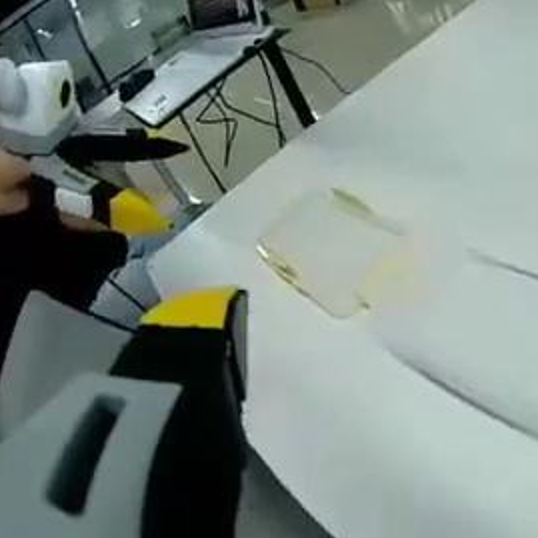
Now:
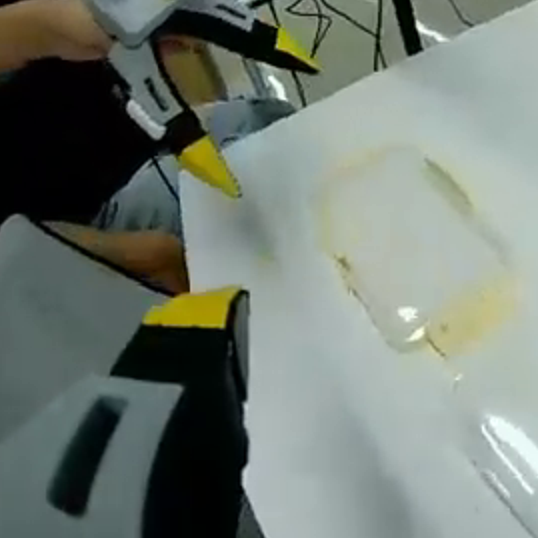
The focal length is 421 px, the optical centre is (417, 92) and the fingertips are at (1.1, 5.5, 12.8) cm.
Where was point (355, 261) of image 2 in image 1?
[297, 270]
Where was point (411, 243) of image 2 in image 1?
[334, 249]
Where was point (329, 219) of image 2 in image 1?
[272, 253]
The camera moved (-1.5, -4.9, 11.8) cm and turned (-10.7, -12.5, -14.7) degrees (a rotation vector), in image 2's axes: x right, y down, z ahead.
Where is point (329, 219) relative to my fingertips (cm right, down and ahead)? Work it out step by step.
Match in image 1: (272, 253)
Lens distortion: too large to triangulate
Estimated depth ≈ 34.1 cm
Right of the camera ≈ -7.5 cm
Down from the camera ≈ 10.7 cm
From the fingertips = (right, down, depth) - fingertips = (-7.5, 10.7, 34.1) - (1.1, 5.5, 12.8) = (-8.6, 5.2, 21.3) cm
Is that point where the fingertips would close? no
